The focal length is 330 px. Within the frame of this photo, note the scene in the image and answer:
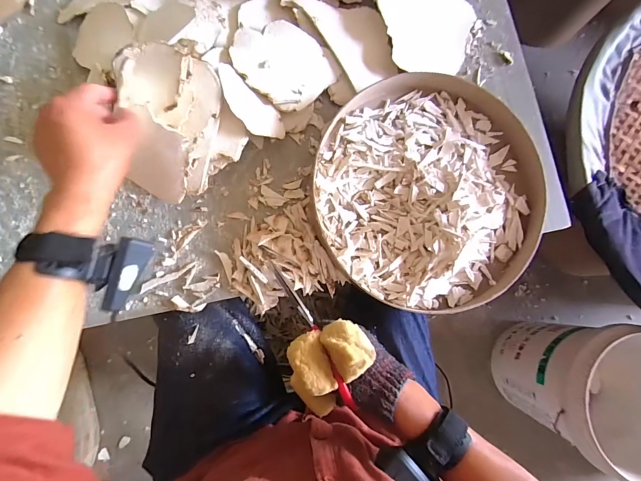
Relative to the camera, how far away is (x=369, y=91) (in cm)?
42.7

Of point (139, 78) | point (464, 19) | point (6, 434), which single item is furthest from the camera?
point (464, 19)

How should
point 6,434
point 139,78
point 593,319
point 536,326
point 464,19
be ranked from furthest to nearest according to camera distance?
point 593,319 > point 536,326 > point 464,19 > point 139,78 > point 6,434

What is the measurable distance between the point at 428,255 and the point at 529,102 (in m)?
0.281

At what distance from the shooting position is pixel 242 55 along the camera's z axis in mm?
421

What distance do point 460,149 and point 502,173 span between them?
7.7 centimetres

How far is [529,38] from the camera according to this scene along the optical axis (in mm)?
1031

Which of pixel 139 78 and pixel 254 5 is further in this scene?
pixel 254 5

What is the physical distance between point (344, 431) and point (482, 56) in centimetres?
54.5

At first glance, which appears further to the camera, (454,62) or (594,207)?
(594,207)

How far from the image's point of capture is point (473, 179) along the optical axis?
44.0 centimetres

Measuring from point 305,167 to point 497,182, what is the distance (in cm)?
26.3

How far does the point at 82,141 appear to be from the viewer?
278 millimetres

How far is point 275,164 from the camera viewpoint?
17.61 inches

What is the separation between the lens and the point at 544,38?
1.025 m

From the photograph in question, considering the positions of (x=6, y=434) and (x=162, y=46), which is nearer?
(x=6, y=434)

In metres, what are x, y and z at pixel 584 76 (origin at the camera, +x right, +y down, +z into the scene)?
(0.543, -0.336, 0.674)

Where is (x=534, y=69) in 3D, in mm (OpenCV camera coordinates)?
(693, -554, 1060)

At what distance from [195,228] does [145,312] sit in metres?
0.123

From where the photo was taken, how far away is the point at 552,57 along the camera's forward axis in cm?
104.6

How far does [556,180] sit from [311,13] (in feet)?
1.356

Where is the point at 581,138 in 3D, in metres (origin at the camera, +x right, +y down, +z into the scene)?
(0.514, -0.200, 0.645)

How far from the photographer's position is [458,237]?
397mm
